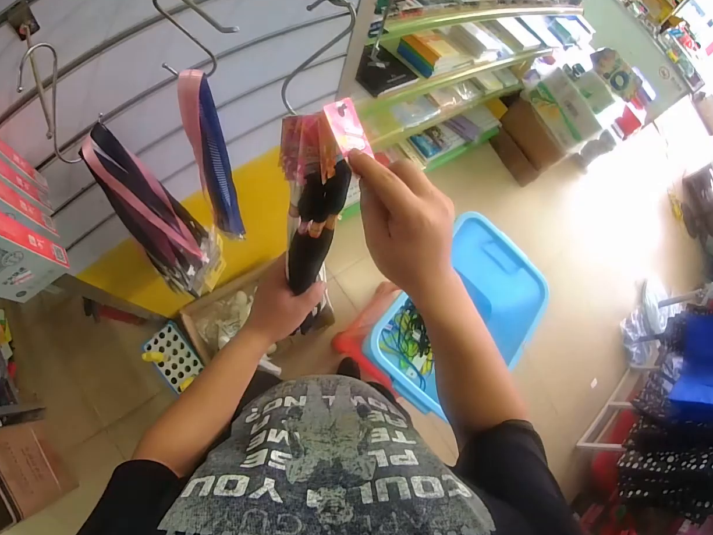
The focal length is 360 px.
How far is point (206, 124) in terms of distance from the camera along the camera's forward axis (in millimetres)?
343

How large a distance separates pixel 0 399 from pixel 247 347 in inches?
63.88

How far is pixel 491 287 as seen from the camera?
41.28 inches

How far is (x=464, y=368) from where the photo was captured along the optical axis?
1.085ft

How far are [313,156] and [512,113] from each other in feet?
5.879

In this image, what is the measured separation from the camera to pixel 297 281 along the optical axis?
433 mm

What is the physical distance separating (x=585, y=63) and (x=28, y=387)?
2.948 metres

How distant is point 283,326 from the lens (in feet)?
1.390

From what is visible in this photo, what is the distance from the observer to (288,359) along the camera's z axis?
1.454 m

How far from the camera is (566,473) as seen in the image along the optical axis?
157.0 centimetres

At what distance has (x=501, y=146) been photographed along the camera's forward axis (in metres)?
1.919

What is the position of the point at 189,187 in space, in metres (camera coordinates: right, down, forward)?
(-0.317, -0.161, 0.623)

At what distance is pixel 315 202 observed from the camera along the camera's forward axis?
34.5 centimetres

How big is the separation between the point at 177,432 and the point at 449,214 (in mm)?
381

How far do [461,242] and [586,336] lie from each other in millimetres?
1603

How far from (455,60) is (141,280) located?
112.3 centimetres

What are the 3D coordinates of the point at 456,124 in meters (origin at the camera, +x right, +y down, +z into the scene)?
(0.527, -0.723, 1.670)

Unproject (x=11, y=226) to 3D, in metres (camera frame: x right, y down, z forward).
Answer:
(-0.292, -0.043, 0.197)
